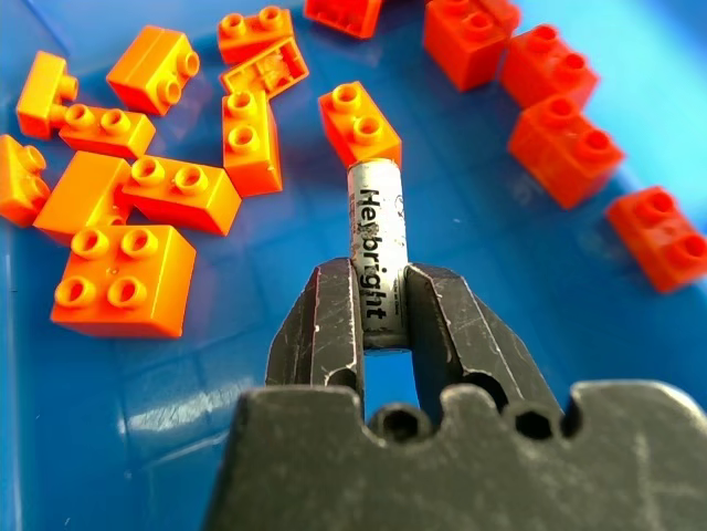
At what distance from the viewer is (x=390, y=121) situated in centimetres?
16.8

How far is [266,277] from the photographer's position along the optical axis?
144 millimetres

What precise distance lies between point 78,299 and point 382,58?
0.476 ft

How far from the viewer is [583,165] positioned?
13.1 cm

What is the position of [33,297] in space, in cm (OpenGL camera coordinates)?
(-10.6, -1.1, -14.5)

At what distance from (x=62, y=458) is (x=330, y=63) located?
17.0 cm

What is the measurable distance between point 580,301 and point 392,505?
0.360 feet

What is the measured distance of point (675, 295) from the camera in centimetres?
12.9

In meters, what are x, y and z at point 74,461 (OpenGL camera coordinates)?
(-0.078, -0.056, -0.123)

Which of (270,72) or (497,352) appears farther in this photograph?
(270,72)

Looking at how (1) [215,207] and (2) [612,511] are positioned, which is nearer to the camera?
(2) [612,511]

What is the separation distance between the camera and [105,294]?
12.2cm

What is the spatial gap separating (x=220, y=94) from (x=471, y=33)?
10.0cm

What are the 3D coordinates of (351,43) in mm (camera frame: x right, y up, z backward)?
(2, 95, -187)

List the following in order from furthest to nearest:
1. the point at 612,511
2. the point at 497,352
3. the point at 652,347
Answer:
the point at 652,347 → the point at 497,352 → the point at 612,511

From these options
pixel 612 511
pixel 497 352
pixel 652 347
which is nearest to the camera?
pixel 612 511

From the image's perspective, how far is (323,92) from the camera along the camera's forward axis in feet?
0.580

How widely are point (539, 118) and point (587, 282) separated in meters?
0.054

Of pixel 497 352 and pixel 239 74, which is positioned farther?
pixel 239 74

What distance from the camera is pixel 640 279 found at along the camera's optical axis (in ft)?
0.434

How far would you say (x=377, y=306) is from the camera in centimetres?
9.8

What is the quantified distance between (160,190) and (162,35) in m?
0.077

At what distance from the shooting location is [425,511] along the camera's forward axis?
44 mm
